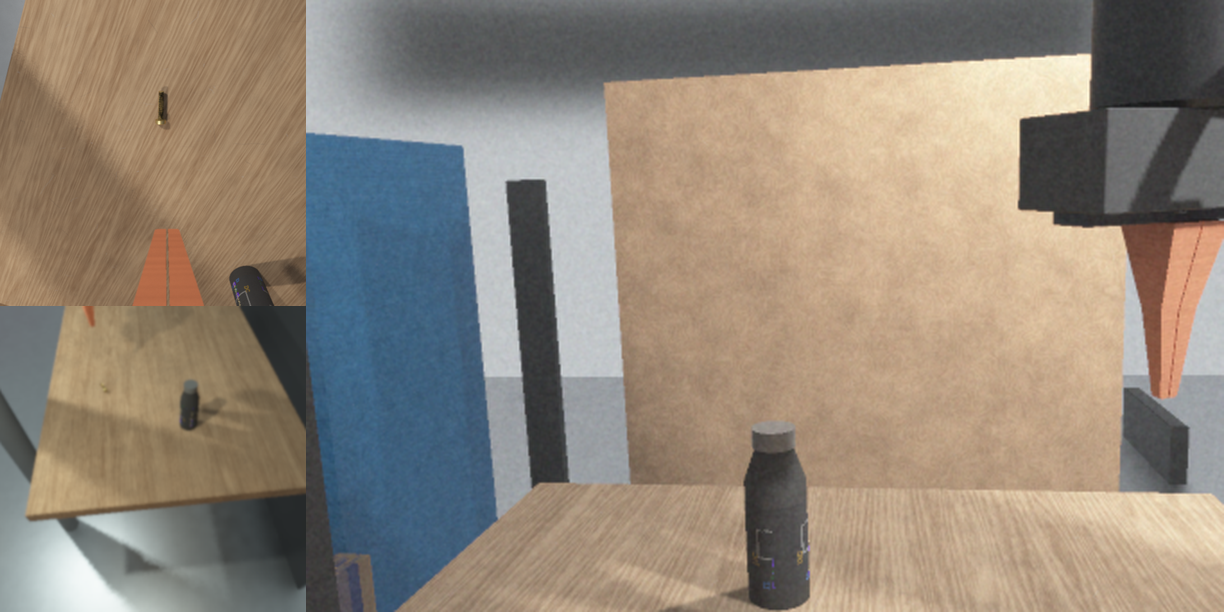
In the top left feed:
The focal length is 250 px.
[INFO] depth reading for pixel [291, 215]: 12.1 inches
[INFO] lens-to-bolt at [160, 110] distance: 10.2 inches
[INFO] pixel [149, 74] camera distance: 10.0 inches
